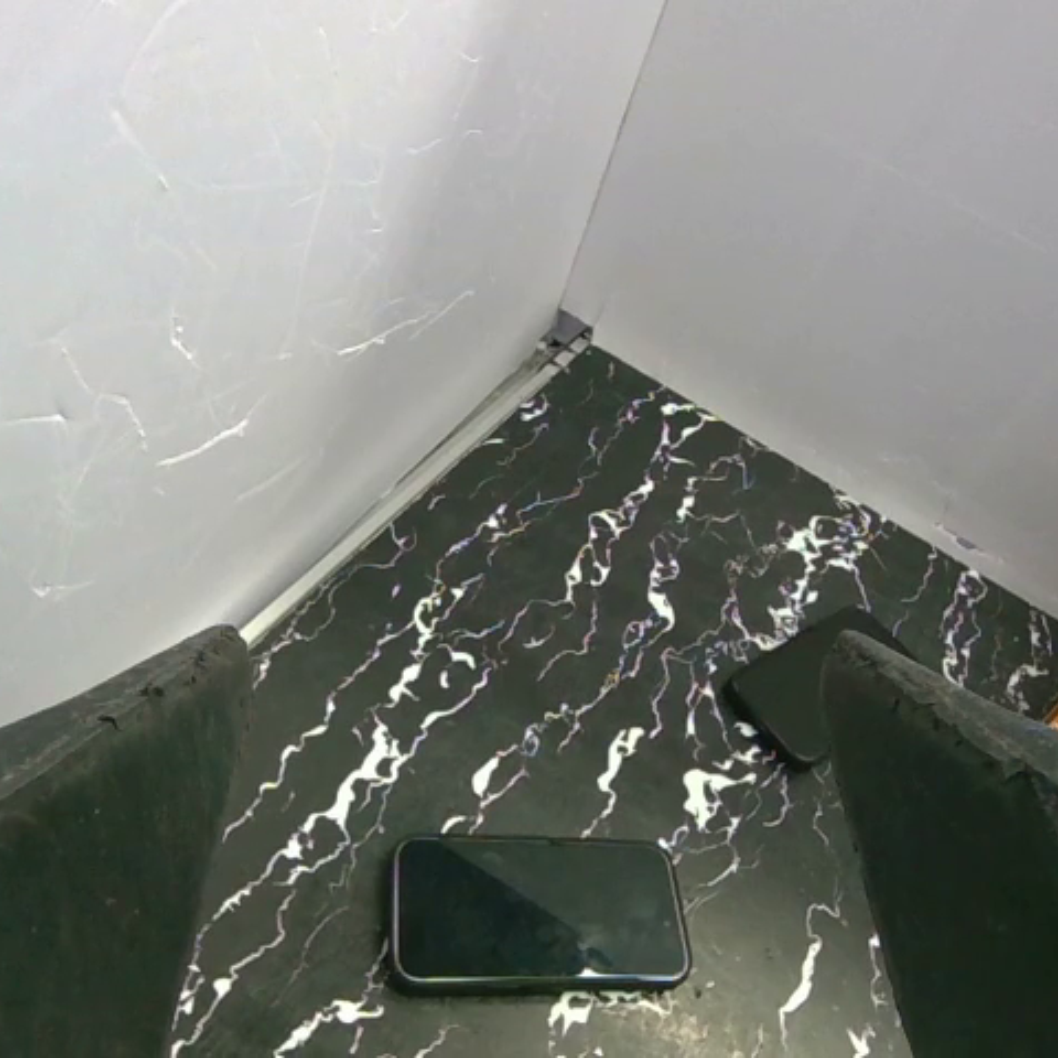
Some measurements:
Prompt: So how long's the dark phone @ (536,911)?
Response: 15.1cm

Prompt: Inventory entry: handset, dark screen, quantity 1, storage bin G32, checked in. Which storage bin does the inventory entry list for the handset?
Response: The handset is listed in storage bin G32.

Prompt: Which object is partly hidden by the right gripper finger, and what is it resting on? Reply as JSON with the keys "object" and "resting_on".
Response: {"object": "flat dark phone-like object", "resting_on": "black surface with white veins"}

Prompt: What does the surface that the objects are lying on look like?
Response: Black with white marble-like veins

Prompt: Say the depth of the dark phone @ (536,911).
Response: 46.8cm

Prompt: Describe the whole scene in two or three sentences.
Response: A phone with a dark screen lies face up on a black surface with white marble-like veins, between two dark gripper fingers. A second flat, dark, phone-like object lies farther back on the right, partly hidden by the right finger. Two pale walls meet in a corner behind them, and the left one has scratch-like or crease-like marks.

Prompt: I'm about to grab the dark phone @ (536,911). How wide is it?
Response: 7.6cm

